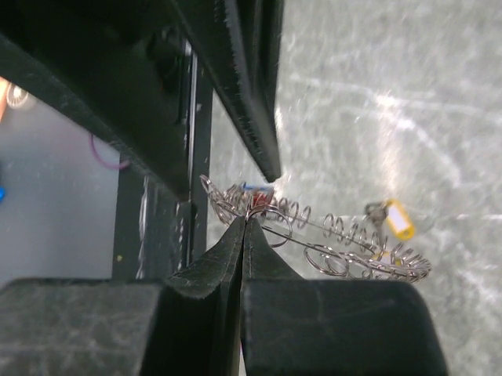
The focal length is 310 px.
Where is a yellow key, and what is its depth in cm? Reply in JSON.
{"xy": [398, 219], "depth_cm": 35.6}
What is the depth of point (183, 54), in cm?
48.6
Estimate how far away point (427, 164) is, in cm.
35.7
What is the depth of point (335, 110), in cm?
40.1
